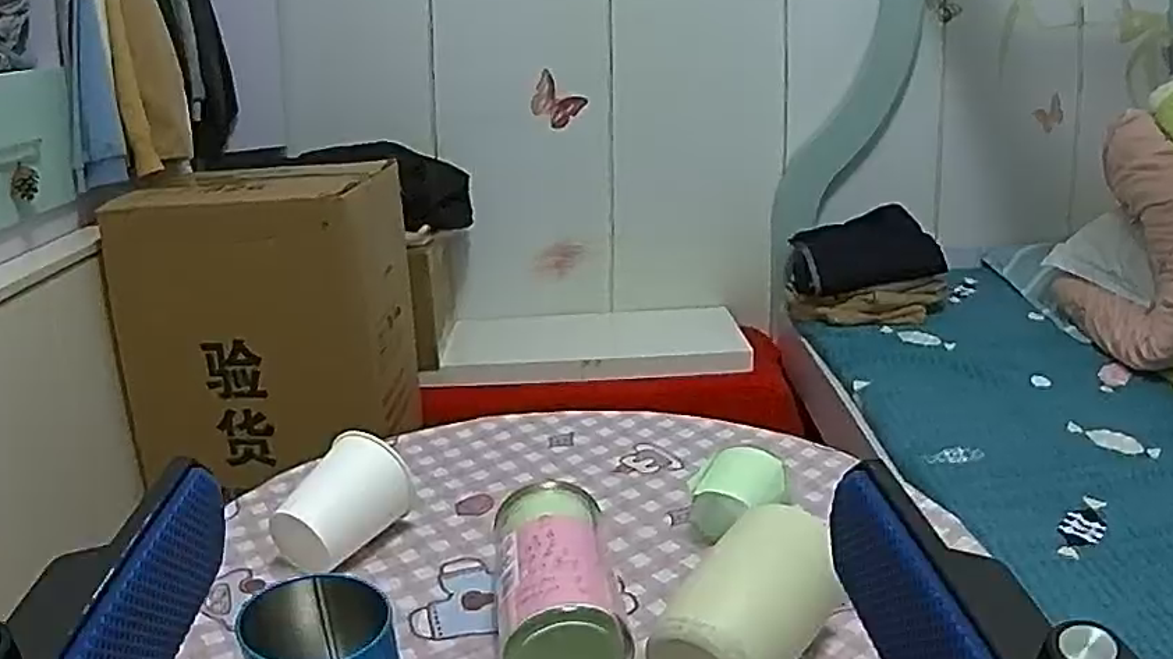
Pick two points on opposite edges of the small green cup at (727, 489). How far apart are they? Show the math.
Physical size ≈ 6.9 cm
Edges: (690, 511), (781, 459)
Size in the image = √((781 − 690)² + (511 − 459)²) = 105 px
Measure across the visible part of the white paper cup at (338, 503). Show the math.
Physical size ≈ 6.2 cm
Edges: (306, 477), (378, 536)
Size in the image = √((378 − 306)² + (536 − 477)²) = 93 px
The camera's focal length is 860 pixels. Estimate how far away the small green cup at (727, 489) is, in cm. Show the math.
Depth = focal length × physical size / size in the image = 860 × 6.9 / 105 = 56.5 cm
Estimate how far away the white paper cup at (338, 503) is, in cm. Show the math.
Depth = focal length × physical size / size in the image = 860 × 6.2 / 93 = 57.3 cm
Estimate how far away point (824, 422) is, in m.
1.532
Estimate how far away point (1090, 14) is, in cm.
175.6
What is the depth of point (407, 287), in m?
1.564
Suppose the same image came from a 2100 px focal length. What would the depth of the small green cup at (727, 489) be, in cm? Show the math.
Depth = focal length × physical size / size in the image = 2100 × 6.9 / 105 = 138.0 cm
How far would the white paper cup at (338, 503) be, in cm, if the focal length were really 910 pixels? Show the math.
Depth = focal length × physical size / size in the image = 910 × 6.2 / 93 = 60.7 cm
